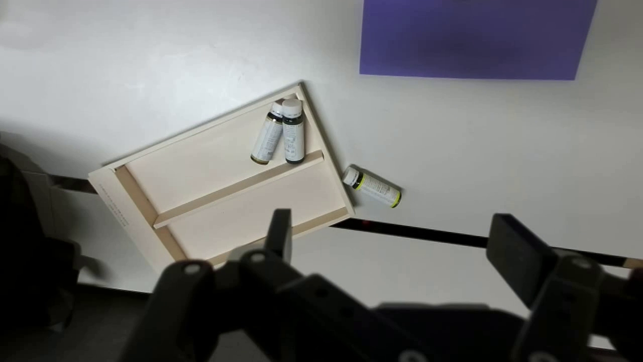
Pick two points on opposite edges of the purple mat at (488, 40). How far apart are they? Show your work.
True size ≈ 26.0 cm
Opposite edges: (360, 40), (585, 40)
Size in pixels = 585 − 360 = 225 px
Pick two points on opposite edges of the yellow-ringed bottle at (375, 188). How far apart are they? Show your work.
True size ≈ 8.2 cm
Opposite edges: (344, 173), (400, 200)
Size in pixels = √((400 − 344)² + (200 − 173)²) = 62 px
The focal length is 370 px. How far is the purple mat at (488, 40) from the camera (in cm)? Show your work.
Depth = focal length × true size ÷ size in pixels = 370 × 26.0 ÷ 225 = 42.8 cm
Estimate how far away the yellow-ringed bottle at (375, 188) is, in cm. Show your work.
Depth = focal length × true size ÷ size in pixels = 370 × 8.2 ÷ 62 = 48.9 cm
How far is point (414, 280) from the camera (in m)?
0.551
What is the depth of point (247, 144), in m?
0.465
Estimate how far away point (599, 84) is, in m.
0.448
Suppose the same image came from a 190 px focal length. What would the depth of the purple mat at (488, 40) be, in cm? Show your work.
Depth = focal length × true size ÷ size in pixels = 190 × 26.0 ÷ 225 = 22.0 cm
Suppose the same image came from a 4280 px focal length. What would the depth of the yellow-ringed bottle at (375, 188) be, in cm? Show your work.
Depth = focal length × true size ÷ size in pixels = 4280 × 8.2 ÷ 62 = 566.1 cm
